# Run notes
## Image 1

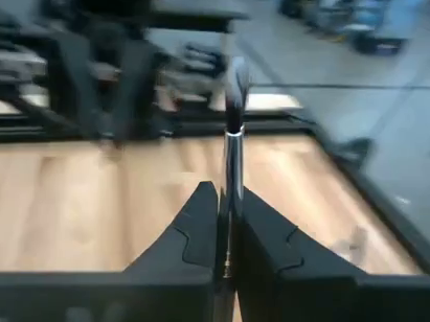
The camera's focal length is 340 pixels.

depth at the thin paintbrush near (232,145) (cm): 9.2
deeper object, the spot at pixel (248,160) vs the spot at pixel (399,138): spot at pixel (399,138)
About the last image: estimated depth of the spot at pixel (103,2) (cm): 23.2
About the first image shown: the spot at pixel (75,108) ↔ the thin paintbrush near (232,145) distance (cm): 13.4
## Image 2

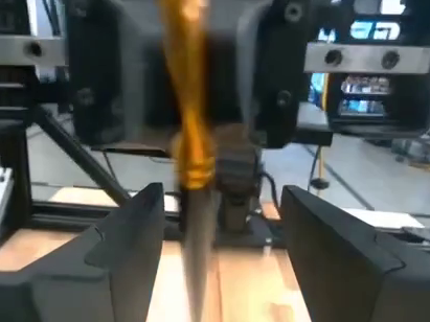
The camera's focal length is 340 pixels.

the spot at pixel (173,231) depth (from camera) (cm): 55.4
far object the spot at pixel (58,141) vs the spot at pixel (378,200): spot at pixel (378,200)
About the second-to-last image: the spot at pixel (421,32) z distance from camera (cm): 478.8
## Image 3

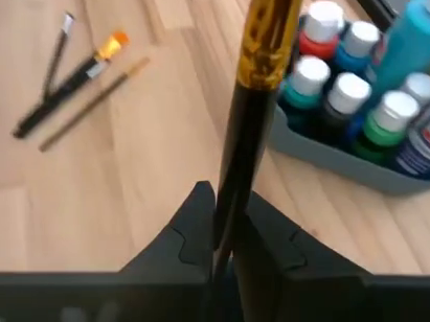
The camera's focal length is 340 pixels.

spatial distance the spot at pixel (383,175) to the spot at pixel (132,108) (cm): 26.4
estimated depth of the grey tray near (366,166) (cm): 31.8
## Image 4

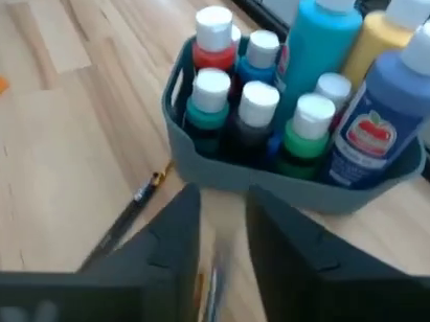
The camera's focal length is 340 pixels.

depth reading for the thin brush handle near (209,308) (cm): 24.2
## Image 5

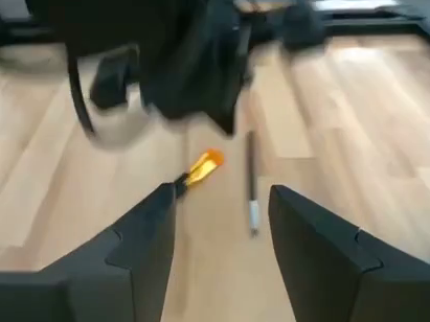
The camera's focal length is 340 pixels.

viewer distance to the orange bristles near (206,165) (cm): 34.6
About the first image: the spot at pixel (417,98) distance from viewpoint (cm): 315.1
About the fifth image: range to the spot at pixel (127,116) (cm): 41.2
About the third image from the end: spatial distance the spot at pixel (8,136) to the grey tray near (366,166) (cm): 35.7
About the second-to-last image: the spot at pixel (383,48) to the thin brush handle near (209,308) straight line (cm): 22.5
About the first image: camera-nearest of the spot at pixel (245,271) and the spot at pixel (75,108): spot at pixel (245,271)
